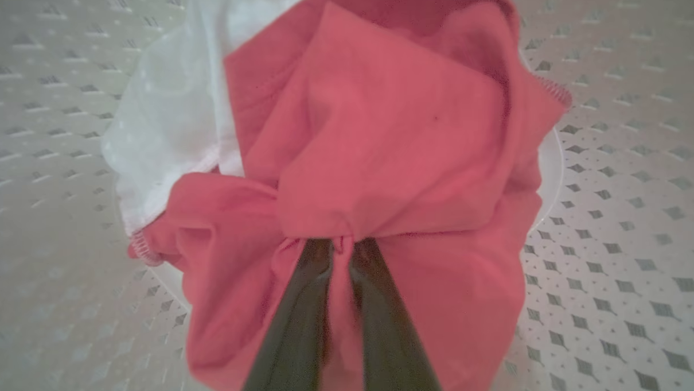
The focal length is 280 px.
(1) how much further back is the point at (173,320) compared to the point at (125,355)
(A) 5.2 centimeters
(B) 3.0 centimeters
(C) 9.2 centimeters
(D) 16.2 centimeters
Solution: B
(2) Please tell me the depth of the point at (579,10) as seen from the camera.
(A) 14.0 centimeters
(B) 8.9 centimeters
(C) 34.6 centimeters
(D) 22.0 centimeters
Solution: B
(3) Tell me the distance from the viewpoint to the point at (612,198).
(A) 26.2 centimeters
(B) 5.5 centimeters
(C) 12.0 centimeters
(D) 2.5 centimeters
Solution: C
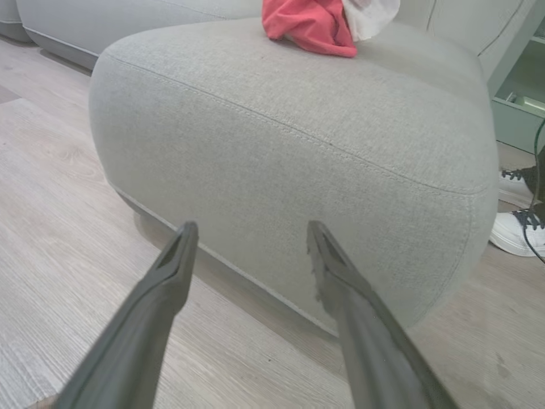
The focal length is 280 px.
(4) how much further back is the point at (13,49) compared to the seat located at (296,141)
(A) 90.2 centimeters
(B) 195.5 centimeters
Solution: A
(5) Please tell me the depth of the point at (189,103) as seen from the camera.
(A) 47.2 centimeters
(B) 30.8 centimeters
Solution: B
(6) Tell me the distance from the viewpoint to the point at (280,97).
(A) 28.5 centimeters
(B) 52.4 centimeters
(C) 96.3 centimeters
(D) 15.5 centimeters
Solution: A
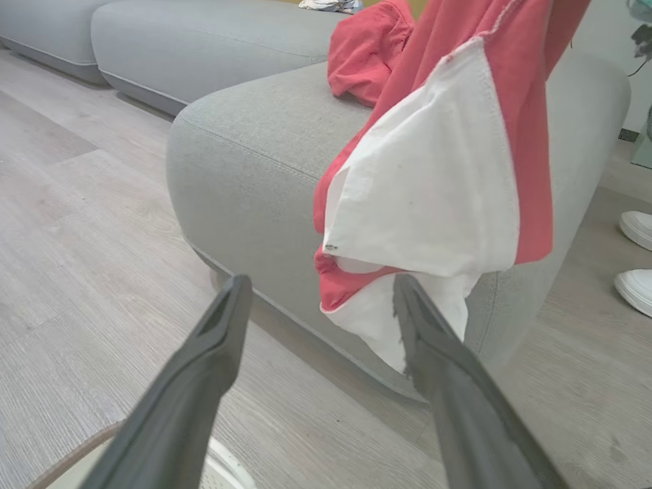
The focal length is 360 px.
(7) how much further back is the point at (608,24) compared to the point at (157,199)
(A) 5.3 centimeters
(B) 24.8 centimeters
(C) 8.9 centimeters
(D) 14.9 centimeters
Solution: B
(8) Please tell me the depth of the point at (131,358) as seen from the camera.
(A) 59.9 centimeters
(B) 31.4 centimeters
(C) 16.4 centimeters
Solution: A
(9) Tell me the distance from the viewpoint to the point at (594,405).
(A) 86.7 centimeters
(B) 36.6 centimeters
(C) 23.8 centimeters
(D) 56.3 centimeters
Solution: D
